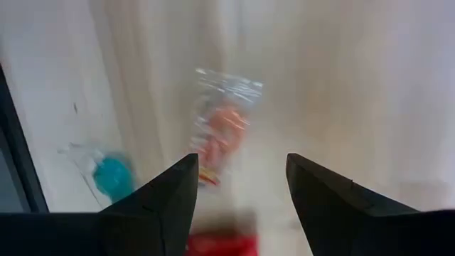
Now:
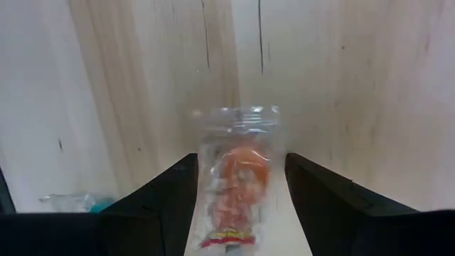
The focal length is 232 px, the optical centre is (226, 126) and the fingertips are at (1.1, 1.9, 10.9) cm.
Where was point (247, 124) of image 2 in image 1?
[235, 91]
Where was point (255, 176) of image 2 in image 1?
[233, 131]
